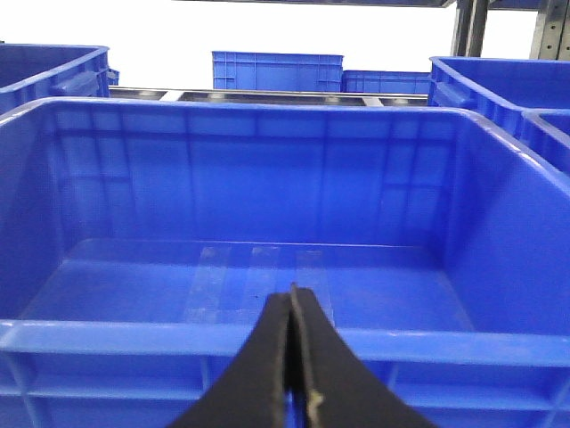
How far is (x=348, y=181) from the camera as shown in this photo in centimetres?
44.6

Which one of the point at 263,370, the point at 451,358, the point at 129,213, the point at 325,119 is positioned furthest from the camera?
the point at 129,213

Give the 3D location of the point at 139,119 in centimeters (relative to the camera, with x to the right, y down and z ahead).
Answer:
(-14.4, -8.2, 42.4)

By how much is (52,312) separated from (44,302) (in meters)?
0.019

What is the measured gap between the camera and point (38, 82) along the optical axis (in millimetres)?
493

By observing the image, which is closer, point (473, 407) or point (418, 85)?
point (473, 407)

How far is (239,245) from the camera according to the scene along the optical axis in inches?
18.80

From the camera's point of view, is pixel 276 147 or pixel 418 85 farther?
pixel 418 85

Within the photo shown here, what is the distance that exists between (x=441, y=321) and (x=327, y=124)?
0.672 ft

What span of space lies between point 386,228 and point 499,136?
6.09 inches

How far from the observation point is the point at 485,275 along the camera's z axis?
359 millimetres

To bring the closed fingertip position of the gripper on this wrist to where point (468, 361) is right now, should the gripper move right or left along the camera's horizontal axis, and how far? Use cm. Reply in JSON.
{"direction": "right", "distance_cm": 6.4}

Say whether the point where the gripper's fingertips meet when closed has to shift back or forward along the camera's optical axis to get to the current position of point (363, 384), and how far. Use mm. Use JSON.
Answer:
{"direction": "back", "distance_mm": 45}

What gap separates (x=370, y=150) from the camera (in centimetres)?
43.0

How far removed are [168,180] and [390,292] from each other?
248 millimetres

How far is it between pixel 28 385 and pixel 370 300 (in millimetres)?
286

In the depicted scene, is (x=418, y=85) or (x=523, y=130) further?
(x=418, y=85)

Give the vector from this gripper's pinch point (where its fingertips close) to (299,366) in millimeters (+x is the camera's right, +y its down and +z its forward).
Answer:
(2, 1, -28)

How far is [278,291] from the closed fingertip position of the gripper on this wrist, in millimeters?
296

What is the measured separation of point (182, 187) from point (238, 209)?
62 mm

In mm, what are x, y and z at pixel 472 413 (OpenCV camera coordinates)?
(80, 90, 191)

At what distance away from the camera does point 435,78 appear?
0.642 meters

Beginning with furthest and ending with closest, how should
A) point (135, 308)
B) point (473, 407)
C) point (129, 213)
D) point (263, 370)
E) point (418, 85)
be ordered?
point (418, 85) > point (129, 213) > point (135, 308) > point (473, 407) > point (263, 370)

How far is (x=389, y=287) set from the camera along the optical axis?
0.417 m

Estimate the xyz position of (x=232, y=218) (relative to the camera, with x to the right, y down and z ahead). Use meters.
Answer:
(-0.061, 0.015, 0.469)

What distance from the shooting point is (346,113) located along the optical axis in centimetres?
41.5

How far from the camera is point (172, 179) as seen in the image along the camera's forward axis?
1.480 ft
